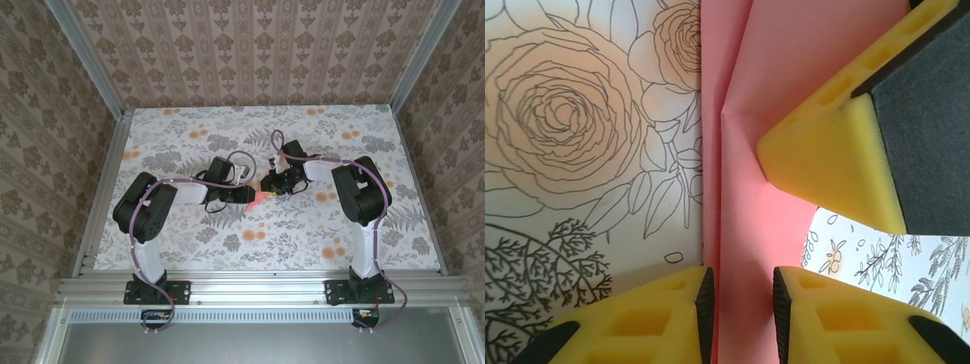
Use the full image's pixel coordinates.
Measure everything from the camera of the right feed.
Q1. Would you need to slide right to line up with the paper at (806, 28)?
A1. Yes

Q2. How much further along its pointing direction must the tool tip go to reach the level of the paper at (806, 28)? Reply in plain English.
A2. To be level with the paper at (806, 28), the gripper must still advance 4.8 centimetres.

